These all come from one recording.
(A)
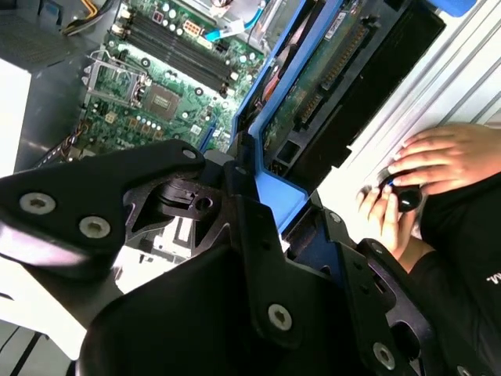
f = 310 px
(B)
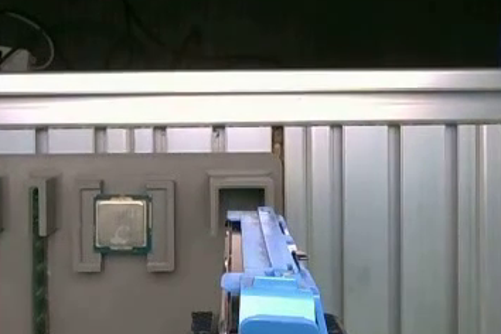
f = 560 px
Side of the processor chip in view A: left.
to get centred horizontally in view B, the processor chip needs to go right.
